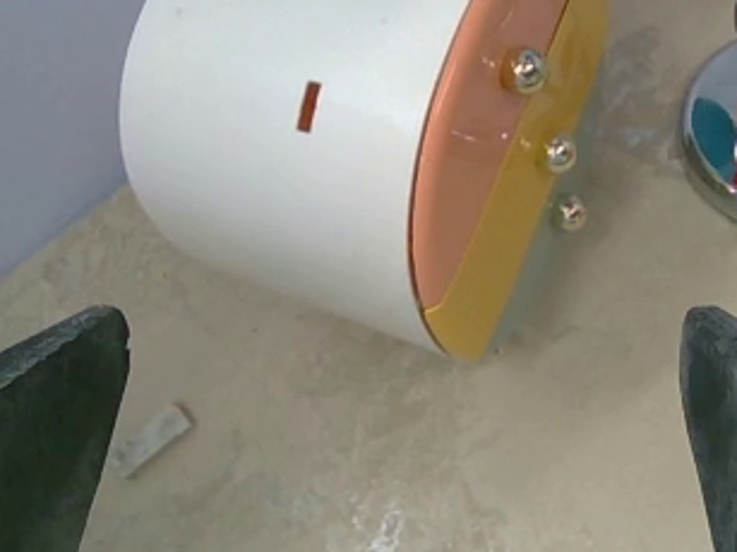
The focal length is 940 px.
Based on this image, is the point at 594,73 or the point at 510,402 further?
the point at 510,402

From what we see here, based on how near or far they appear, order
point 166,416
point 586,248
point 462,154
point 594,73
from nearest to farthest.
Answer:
point 462,154, point 594,73, point 586,248, point 166,416

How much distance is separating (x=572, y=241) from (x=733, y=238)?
0.101 meters

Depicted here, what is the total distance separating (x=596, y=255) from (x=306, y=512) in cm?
24.1

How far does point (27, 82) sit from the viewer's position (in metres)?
0.632

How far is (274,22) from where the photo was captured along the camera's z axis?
0.419 m

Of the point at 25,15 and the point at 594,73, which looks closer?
the point at 594,73

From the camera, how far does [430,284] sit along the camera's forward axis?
0.415 m

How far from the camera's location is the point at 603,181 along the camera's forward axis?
610mm

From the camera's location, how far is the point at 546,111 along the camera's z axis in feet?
1.543

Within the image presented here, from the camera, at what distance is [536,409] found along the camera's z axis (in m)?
0.572

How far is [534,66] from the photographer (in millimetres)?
410

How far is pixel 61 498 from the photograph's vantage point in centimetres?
13.1

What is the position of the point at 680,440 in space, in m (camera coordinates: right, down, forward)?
(0.181, 0.095, 0.539)

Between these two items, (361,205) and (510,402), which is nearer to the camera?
(361,205)

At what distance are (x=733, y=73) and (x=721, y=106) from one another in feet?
0.086

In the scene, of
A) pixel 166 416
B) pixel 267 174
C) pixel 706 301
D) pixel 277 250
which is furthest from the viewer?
pixel 166 416

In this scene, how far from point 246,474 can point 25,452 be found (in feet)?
1.675

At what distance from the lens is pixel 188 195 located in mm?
463

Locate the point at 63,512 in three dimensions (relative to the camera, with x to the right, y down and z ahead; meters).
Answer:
(-0.040, 0.031, 0.132)

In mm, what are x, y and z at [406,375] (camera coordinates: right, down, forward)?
(26, 62, 607)

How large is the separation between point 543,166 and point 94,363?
370mm

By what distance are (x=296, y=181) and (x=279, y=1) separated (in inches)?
3.29
